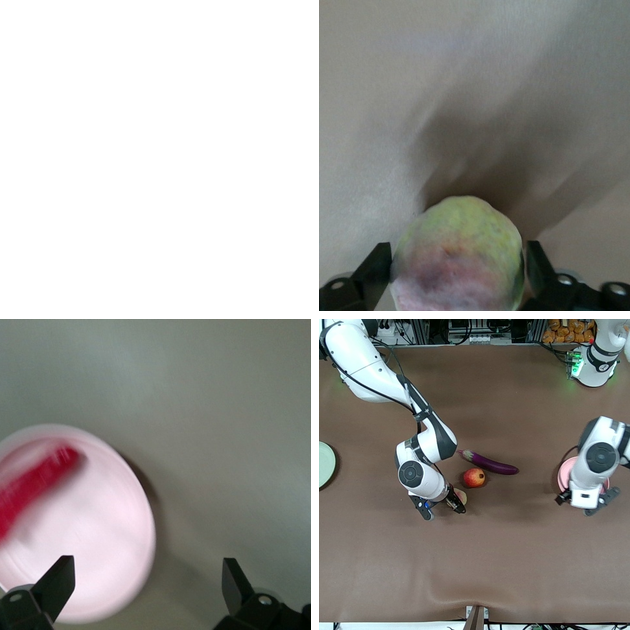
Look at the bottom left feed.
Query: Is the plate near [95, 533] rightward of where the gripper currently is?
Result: No.
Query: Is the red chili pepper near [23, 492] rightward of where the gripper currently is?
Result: No.
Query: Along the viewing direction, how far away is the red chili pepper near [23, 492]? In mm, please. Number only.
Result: 249
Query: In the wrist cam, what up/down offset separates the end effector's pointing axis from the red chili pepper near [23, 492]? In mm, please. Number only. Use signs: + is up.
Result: 39
